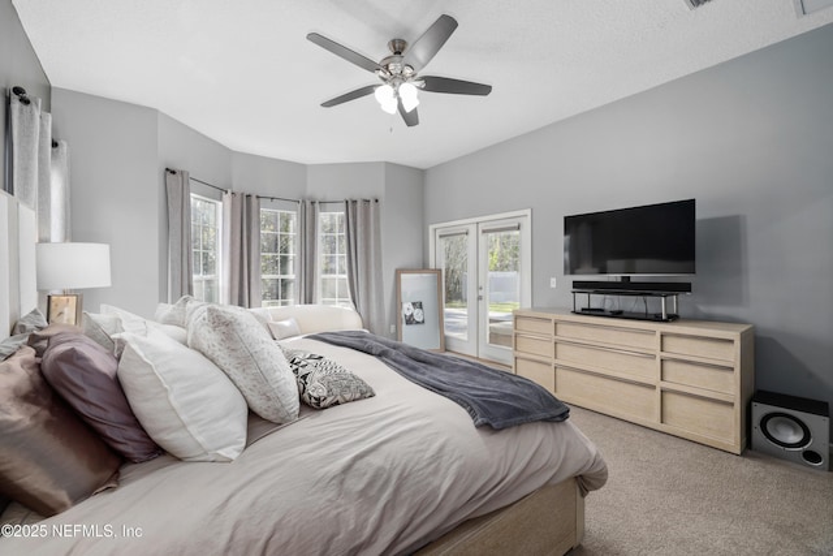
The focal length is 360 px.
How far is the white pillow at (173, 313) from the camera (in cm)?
216.8
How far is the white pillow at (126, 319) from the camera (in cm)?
150.2
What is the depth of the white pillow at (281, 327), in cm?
394.9
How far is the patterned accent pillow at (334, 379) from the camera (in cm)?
152.0
